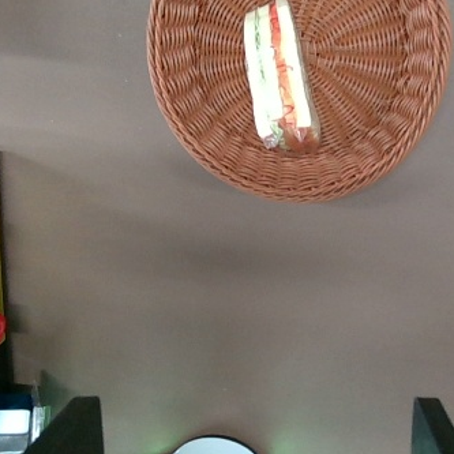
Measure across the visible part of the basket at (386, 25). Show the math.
True size ≈ 29.2 cm
Edges: (146, 51), (450, 51)
Apparent size = 450 - 146 = 304 px
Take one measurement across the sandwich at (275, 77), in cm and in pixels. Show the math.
True size ≈ 5.0 cm
Edges: (249, 84), (304, 71)
Apparent size = √((304 - 249)² + (84 - 71)²) = 57 px
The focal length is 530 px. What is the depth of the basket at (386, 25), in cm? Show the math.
Depth = focal length × true size / apparent size = 530 × 29.2 / 304 = 50.9 cm
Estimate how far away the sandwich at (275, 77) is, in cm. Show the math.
Depth = focal length × true size / apparent size = 530 × 5.0 / 57 = 46.5 cm
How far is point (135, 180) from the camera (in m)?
0.62
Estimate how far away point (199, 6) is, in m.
0.54
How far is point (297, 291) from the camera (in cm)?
65.2
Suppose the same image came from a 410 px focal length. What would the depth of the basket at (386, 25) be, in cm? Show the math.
Depth = focal length × true size / apparent size = 410 × 29.2 / 304 = 39.4 cm
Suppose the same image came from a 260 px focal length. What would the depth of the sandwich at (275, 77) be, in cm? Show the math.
Depth = focal length × true size / apparent size = 260 × 5.0 / 57 = 22.8 cm
